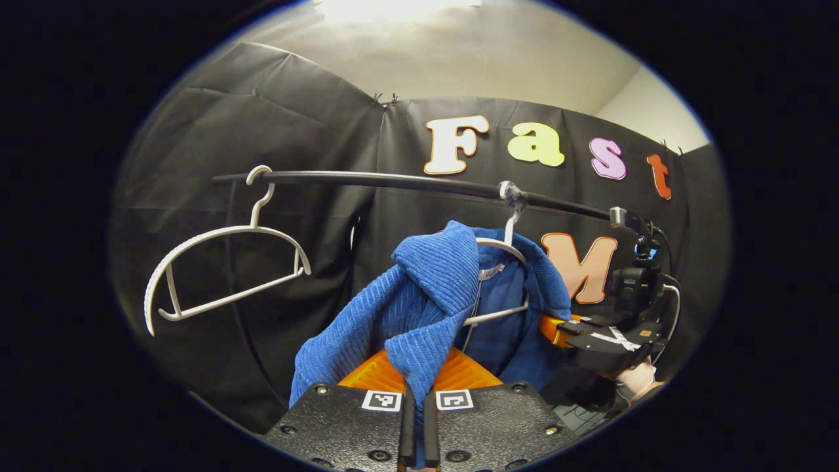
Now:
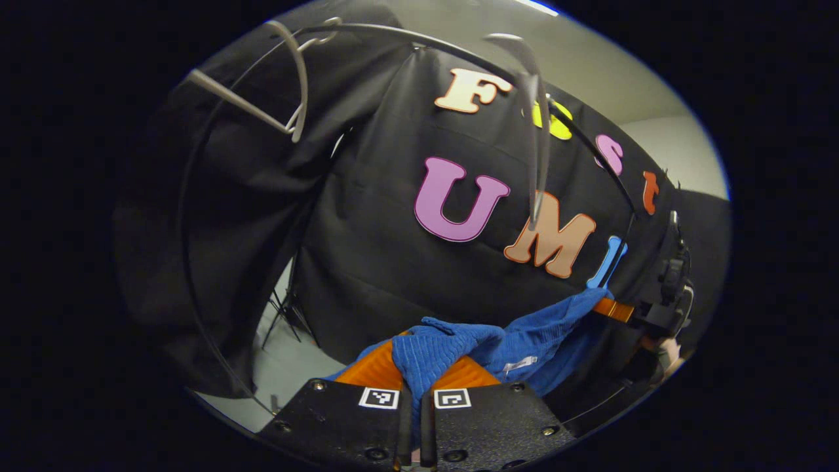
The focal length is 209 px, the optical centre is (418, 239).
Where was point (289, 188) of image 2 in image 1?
[323, 286]
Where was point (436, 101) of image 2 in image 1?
[425, 168]
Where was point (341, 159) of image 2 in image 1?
[360, 250]
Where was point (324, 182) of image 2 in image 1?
[352, 273]
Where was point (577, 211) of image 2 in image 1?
[594, 236]
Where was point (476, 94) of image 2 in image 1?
[458, 147]
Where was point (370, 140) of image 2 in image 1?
[380, 225]
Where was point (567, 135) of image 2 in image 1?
[560, 158]
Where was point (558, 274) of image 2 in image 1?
[591, 301]
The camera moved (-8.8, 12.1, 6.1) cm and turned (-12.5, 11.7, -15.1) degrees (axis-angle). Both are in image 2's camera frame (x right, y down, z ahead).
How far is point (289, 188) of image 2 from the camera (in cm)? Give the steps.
Same point in image 1: (323, 286)
Lens distortion: too large to triangulate
Depth ≈ 55.4 cm
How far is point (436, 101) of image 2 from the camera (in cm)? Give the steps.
Same point in image 1: (425, 168)
Lens distortion: too large to triangulate
Depth ≈ 62.1 cm
